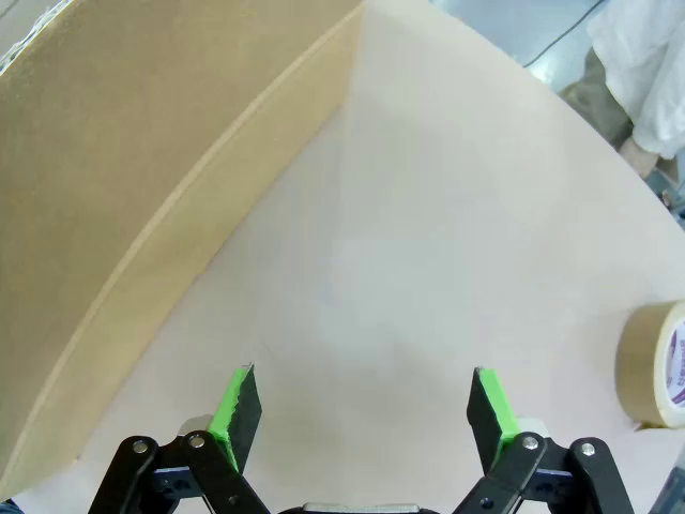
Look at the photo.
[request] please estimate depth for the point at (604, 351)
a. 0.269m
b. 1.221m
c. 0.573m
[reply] a
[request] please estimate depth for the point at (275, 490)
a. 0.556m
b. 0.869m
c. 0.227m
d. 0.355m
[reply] c
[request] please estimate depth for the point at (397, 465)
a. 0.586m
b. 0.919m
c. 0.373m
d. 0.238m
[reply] d
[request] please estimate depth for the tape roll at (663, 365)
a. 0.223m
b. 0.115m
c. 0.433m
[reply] a
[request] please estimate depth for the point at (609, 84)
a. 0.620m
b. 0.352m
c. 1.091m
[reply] a
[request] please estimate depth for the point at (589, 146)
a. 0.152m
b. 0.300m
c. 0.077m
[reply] b
